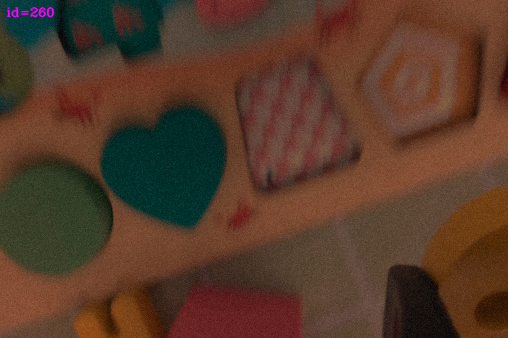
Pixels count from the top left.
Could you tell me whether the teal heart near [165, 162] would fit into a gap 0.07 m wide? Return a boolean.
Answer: true
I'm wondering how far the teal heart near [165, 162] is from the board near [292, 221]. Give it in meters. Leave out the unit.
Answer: 0.042
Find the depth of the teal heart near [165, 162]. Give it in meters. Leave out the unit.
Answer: 0.156
